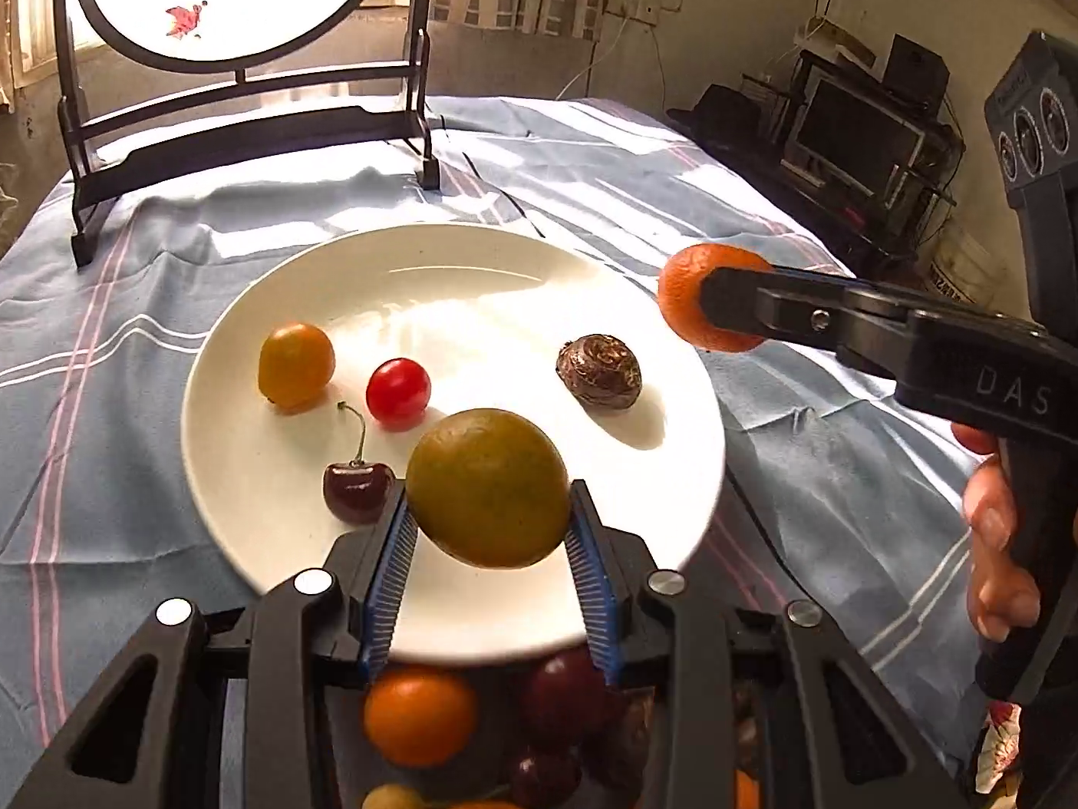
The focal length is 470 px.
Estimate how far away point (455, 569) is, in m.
0.177
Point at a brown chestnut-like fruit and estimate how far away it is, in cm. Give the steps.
Location: (599, 371)
Endpoints: (576, 339), (628, 408)
Span in pixels = sqrt((628 - 576)^2 + (408 - 339)^2) = 86 px
Real span: about 4.5 cm
Distance = focal length * real span / span in pixels = 470 * 4.5 / 86 = 24.6 cm
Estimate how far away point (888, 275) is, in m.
0.759
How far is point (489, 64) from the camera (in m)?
0.984
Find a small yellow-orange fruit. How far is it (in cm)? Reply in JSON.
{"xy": [296, 365], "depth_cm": 20.5}
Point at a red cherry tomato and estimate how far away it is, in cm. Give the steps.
Location: (398, 394)
Endpoints: (386, 428), (409, 359)
Span in pixels = sqrt((409 - 386)^2 + (428 - 359)^2) = 73 px
Real span: about 3.3 cm
Distance = focal length * real span / span in pixels = 470 * 3.3 / 73 = 21.2 cm
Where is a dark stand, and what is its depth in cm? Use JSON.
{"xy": [243, 145], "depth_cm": 36.8}
